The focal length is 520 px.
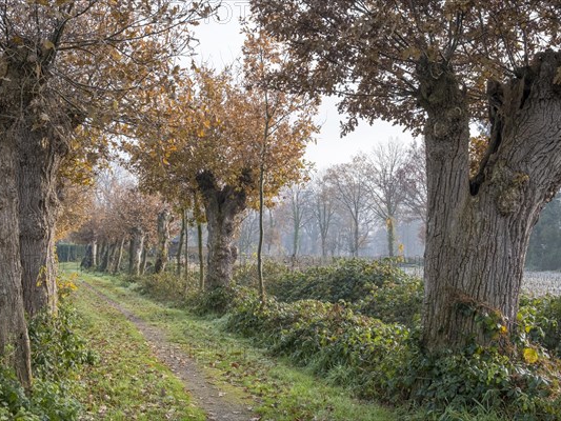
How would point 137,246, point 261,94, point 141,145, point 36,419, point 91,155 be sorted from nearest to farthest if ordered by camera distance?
point 36,419 → point 91,155 → point 141,145 → point 261,94 → point 137,246

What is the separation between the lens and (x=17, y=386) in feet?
16.4

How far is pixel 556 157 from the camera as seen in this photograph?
6.60 meters

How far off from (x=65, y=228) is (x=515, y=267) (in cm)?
2531

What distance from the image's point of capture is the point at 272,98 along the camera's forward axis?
1472cm

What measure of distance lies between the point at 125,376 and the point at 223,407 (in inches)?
73.0

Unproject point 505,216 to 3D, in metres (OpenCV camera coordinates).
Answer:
(2.92, 0.08, 6.81)

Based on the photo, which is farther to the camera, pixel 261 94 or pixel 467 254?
pixel 261 94

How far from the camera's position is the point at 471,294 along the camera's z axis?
689cm

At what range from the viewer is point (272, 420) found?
6.51 metres

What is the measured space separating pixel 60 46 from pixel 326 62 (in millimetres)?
3855

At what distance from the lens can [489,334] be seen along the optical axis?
6.69 meters

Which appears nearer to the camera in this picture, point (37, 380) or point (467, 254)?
point (37, 380)

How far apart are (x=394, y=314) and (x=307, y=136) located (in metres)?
6.44

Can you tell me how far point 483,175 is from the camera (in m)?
7.11

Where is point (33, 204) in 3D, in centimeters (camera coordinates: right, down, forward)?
(-408, -10, 853)

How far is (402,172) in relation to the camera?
44602 mm

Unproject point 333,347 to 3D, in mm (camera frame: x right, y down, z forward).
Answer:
(923, 2411, 9164)

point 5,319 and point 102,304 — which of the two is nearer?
point 5,319

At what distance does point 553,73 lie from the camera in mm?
6513

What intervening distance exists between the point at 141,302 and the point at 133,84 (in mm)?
13734

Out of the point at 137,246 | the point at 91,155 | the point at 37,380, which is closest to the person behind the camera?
the point at 37,380

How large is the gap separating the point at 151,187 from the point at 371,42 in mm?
14223
